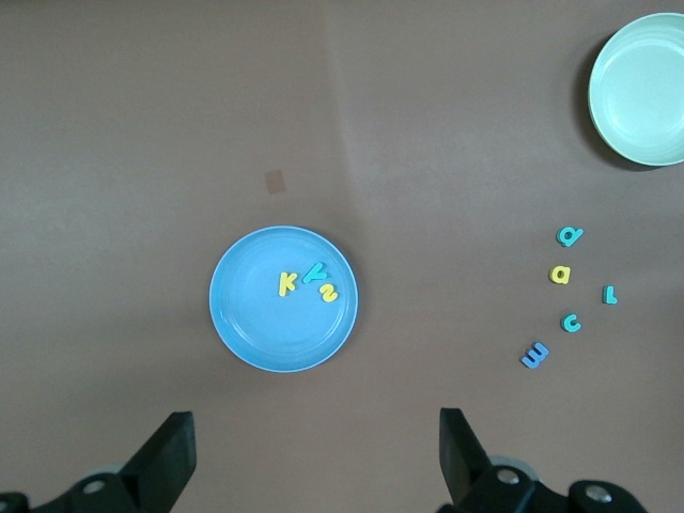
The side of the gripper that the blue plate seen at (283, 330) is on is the left.
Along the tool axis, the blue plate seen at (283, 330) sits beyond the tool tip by 40.5 cm.
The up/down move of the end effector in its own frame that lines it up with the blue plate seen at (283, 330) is 7.0 cm down.
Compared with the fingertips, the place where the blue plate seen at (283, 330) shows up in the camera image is higher.
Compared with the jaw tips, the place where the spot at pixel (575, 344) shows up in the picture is higher.
